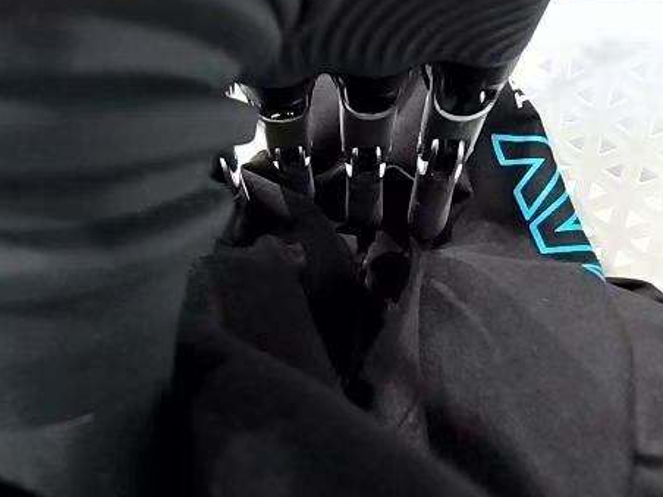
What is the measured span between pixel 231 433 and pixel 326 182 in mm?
108

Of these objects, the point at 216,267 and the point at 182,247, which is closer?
the point at 182,247

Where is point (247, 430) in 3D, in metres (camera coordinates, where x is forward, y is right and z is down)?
(0.073, -0.014, 0.030)

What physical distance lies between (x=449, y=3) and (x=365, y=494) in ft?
0.261

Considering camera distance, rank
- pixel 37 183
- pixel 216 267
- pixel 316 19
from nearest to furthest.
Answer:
pixel 37 183 → pixel 316 19 → pixel 216 267

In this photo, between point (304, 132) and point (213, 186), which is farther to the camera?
point (304, 132)

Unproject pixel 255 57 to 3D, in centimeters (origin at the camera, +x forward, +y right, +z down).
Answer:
(6.6, -1.0, -2.5)

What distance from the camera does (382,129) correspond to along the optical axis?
0.477 feet

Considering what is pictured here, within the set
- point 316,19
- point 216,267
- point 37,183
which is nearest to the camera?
point 37,183

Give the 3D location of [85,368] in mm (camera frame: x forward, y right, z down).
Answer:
(60, -33, 16)

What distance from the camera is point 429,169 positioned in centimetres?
14.5

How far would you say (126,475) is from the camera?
6.7 centimetres

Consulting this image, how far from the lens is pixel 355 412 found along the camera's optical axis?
81mm

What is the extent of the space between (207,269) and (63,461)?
5.4 cm

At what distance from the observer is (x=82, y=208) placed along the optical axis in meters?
0.052

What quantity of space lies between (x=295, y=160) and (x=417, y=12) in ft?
0.242

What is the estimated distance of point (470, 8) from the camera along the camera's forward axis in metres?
0.083

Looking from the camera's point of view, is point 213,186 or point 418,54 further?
point 418,54

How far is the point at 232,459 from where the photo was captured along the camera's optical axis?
70 millimetres

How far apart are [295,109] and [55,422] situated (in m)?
0.102

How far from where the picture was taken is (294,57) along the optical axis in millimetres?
86

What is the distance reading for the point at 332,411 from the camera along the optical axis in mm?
79

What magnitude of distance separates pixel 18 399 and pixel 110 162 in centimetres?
3.4
